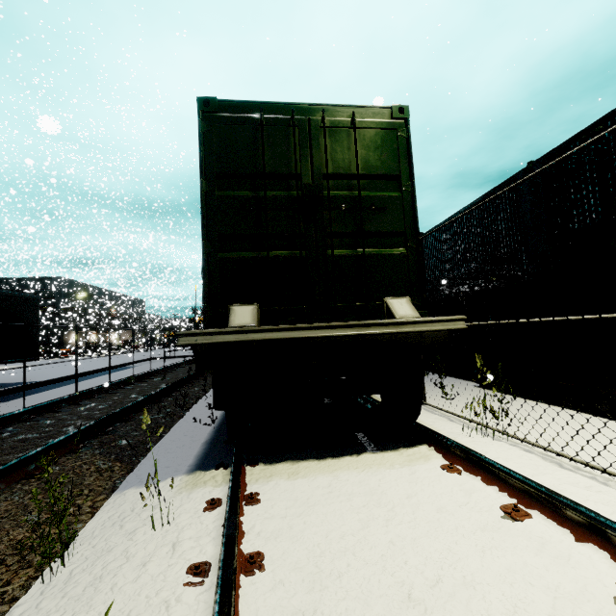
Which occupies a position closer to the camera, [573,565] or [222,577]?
[222,577]

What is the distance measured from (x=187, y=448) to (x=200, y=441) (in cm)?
23

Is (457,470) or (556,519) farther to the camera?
(457,470)

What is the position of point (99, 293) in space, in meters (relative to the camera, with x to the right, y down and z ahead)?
(-49.01, -3.51, 72.44)

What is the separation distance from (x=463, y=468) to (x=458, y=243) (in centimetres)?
1371

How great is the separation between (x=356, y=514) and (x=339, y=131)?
394 centimetres

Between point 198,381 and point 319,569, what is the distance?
29.7ft

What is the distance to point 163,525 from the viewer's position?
222 centimetres

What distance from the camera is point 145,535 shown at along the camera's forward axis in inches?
84.4

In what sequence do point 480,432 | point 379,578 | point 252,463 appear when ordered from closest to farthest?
point 379,578, point 252,463, point 480,432

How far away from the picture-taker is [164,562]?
186cm

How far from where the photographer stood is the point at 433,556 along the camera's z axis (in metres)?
1.78

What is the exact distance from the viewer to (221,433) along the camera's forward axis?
422cm

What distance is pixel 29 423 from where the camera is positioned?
18.9 feet

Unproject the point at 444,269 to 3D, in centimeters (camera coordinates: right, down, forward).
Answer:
(695, -194, 1573)

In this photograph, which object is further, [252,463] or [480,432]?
[480,432]

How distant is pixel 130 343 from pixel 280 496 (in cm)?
7668

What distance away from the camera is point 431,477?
270 cm

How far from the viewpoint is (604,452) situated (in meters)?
3.42

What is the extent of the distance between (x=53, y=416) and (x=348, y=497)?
665 cm

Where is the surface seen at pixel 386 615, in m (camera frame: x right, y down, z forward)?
(0.37, 1.45, 1.45)

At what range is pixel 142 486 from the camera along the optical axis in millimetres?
3031

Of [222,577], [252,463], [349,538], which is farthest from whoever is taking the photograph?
[252,463]
